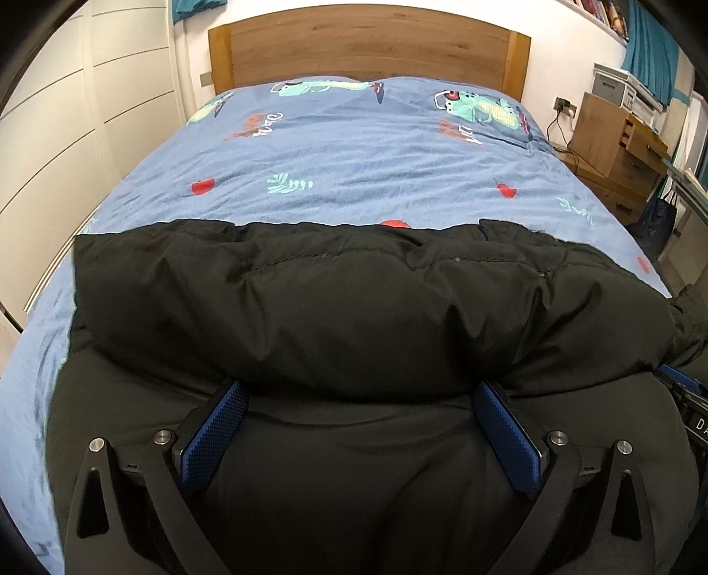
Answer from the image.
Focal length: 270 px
Depth of the spot at [432, 79] from the viewer in millimetres?
Answer:
About 786 mm.
Which is further off, the spot at [522, 204] or the spot at [364, 95]?
Answer:
The spot at [364, 95].
Say how far the spot at [514, 192] is from the spot at [432, 79]. Report lengths in millimetres.
Answer:
About 779 mm.
The spot at [432, 434] is how far from the camera in millimetres?
Answer:
About 99 mm.
How far would I have to move to get from the spot at [364, 95] to the spot at [393, 209] in a straight line in millimetres?
Answer:
About 593 mm.
How far from the camera would you say the spot at [514, 192] is in millimetres?
Answer:
About 406 mm.
